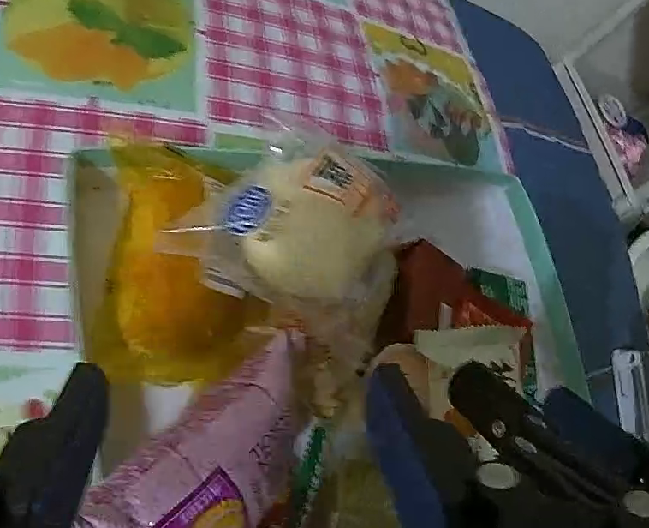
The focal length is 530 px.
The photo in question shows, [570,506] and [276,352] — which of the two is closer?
[570,506]

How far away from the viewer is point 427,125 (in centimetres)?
36.6

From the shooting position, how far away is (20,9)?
0.748 ft

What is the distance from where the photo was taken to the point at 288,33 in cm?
32.4

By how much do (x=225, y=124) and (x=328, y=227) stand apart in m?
0.125

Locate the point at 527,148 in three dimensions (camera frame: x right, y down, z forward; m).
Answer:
(0.186, -0.100, 0.442)

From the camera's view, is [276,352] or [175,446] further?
[276,352]

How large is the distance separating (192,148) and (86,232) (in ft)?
0.207

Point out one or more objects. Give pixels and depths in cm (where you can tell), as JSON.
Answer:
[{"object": "orange bag", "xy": [159, 285], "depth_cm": 18.1}, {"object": "clear-wrapped pale bun", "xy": [305, 234]}, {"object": "purple snack pack", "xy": [202, 474], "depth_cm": 15.2}]

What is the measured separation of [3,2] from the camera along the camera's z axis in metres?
0.223

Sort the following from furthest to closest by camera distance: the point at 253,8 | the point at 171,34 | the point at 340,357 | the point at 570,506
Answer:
the point at 253,8
the point at 171,34
the point at 340,357
the point at 570,506

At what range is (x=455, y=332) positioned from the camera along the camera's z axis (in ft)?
0.791

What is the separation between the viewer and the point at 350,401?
220 mm

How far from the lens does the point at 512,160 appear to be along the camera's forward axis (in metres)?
0.417

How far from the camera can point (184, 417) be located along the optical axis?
6.60 inches

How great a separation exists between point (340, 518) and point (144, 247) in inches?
5.41

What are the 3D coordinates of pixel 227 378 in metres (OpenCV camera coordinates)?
(-0.034, 0.041, 0.183)

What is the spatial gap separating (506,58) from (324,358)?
42.8cm
